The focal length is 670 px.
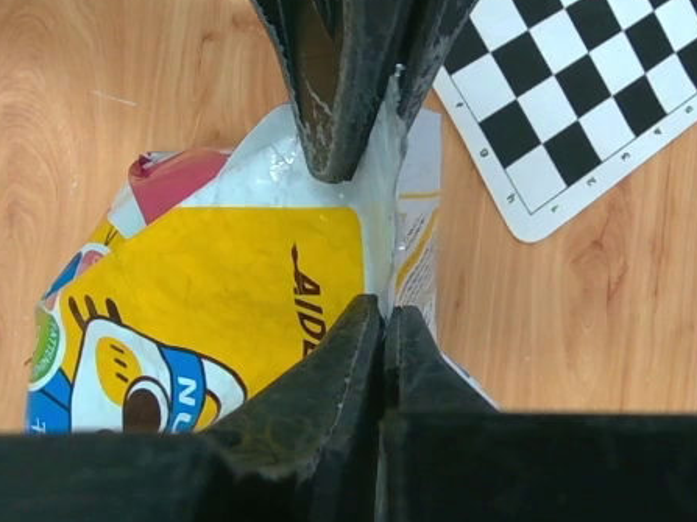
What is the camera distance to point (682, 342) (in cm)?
50.2

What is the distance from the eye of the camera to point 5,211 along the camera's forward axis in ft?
1.238

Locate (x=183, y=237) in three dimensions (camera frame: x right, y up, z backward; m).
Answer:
(-0.042, 0.006, -0.177)

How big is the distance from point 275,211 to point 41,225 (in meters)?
0.271

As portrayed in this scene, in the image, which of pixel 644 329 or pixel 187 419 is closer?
pixel 187 419

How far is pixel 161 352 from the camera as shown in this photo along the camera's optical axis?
20.2 cm

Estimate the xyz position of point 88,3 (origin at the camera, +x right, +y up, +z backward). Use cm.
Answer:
(-14.7, 14.6, -38.8)

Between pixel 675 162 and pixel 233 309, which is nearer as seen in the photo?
pixel 233 309

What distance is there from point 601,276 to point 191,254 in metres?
0.379

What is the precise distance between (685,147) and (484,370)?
0.244m

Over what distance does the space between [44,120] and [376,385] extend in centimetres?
33.7

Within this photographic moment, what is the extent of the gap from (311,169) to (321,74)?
27 millimetres

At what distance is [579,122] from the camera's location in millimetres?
475

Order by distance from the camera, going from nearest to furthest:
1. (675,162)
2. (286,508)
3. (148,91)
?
(286,508) < (148,91) < (675,162)

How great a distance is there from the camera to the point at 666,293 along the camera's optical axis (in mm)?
498

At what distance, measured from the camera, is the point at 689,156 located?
0.505m

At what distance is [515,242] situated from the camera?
0.462 metres

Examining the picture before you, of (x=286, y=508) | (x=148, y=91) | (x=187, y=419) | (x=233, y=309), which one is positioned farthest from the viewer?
(x=148, y=91)

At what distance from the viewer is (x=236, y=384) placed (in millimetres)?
188

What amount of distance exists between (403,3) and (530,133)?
383mm

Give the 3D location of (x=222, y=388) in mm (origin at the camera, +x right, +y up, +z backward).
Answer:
(-34, -35, -191)

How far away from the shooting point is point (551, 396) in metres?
0.469

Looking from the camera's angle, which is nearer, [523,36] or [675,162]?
[523,36]
